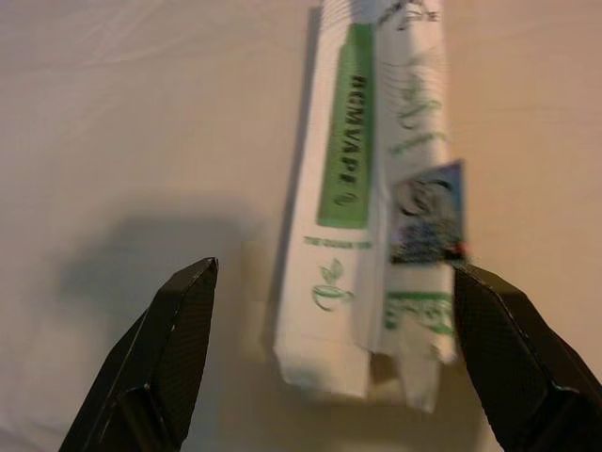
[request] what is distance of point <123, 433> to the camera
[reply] I'd say 6.3 centimetres.
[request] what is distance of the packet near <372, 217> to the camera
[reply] I'd say 11.2 centimetres.
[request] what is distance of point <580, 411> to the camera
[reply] I'd say 6.4 centimetres.
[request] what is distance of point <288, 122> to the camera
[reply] I'd say 13.7 centimetres.
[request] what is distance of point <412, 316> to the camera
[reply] I'd say 9.4 centimetres.
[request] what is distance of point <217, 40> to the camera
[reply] I'd say 15.5 centimetres.
